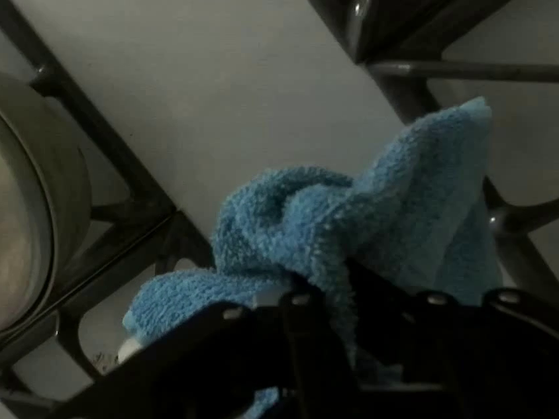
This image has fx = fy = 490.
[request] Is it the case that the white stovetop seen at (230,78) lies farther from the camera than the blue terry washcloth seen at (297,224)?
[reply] yes
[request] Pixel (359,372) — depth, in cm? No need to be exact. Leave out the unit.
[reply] 13
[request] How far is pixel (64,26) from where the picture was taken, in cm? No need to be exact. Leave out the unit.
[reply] 29
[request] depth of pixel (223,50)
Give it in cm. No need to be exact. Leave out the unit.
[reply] 28
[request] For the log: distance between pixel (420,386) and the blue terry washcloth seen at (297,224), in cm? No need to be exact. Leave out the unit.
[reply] 6
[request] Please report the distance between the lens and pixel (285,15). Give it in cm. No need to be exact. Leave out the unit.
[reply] 27
